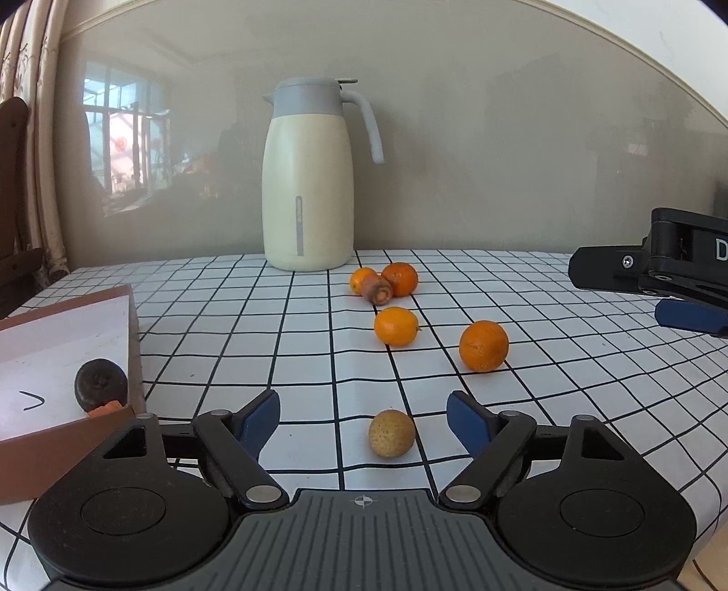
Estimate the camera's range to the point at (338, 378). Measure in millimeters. Roughly 247 mm.
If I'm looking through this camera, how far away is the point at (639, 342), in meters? Roughly 0.288 m.
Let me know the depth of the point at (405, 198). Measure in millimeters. Roughly 568 mm.
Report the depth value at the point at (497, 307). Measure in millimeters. Roughly 366 mm.
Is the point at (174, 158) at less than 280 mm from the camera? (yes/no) No.
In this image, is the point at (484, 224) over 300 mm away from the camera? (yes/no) Yes.
